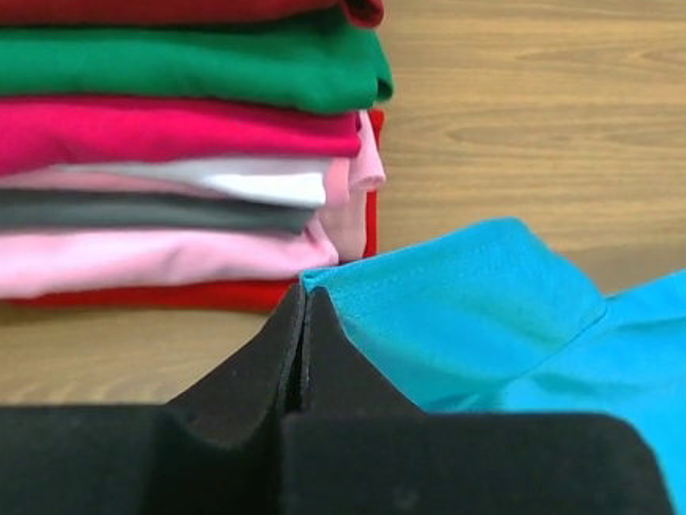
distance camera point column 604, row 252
39.6 cm.
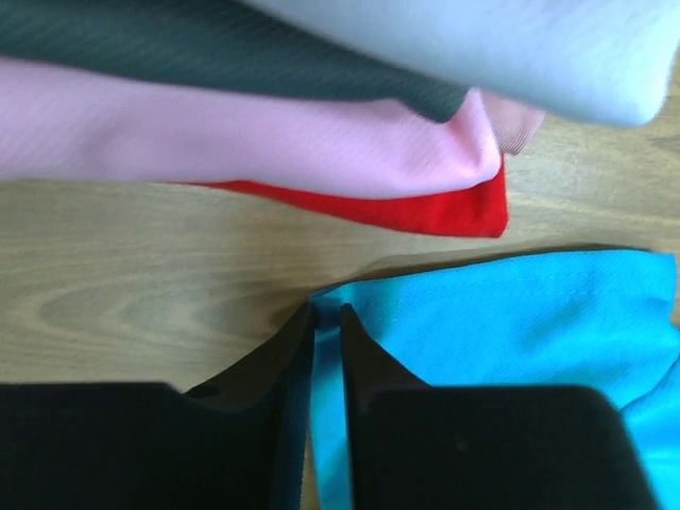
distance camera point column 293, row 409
8.0 cm.
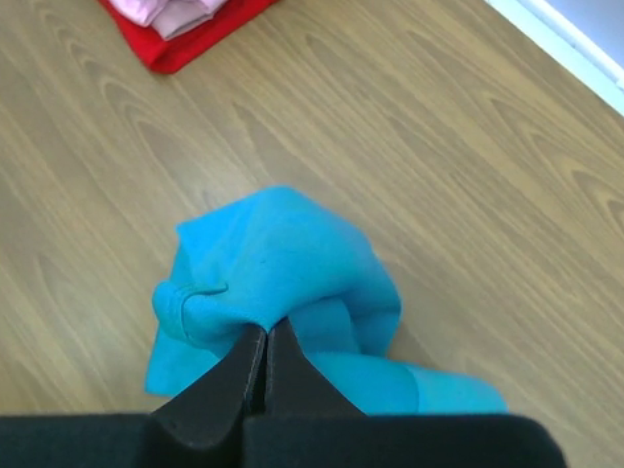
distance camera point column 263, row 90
47.6 cm.
